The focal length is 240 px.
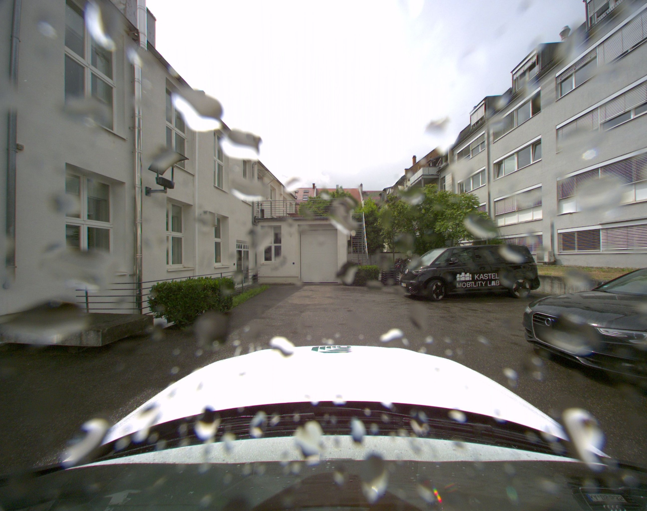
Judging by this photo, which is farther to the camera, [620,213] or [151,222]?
[620,213]

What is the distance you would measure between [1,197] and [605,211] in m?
20.9

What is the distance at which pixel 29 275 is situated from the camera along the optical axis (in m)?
4.53

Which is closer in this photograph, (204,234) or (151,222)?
(151,222)

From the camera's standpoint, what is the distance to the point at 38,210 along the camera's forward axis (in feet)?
15.3

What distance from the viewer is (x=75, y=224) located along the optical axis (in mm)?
5671

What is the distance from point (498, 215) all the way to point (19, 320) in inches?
977

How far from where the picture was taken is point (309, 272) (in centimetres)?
1569

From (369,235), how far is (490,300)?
17.0 m

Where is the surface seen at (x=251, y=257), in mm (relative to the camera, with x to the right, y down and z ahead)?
(-4736, 201, 14905)

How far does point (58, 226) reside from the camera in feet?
16.4

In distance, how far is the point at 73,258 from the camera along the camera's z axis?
5.38 metres

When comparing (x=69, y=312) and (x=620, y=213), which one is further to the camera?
(x=620, y=213)

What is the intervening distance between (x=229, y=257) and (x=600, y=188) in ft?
62.6

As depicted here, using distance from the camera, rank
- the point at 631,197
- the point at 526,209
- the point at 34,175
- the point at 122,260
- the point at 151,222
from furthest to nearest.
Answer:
the point at 526,209 > the point at 631,197 > the point at 151,222 > the point at 122,260 > the point at 34,175

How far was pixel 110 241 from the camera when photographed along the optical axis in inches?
255

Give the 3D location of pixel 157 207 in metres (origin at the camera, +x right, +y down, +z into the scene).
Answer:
(-5.35, -1.43, 7.60)

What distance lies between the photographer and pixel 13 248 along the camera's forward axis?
14.0 ft

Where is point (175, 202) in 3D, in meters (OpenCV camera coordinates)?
(-5.64, -1.86, 8.93)

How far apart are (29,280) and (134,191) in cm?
315

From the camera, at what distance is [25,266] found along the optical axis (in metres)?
4.50

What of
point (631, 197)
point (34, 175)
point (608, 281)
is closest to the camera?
point (608, 281)

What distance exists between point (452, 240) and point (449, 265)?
14.5 meters
